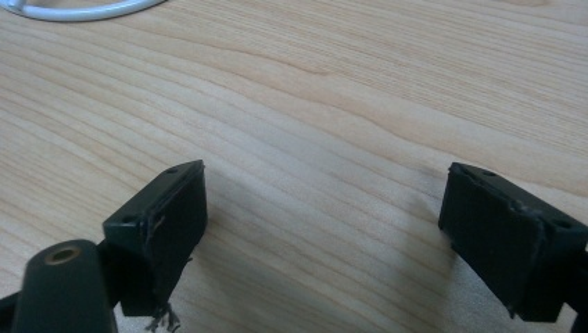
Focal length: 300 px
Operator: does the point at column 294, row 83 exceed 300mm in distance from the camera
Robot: No
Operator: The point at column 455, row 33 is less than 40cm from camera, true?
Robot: Yes
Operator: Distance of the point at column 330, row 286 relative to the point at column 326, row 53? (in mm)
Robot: I'd say 107mm.
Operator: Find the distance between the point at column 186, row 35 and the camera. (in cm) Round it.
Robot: About 15cm.
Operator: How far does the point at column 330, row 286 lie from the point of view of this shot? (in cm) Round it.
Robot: That's 10cm.
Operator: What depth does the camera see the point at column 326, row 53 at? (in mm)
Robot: Looks like 148mm.
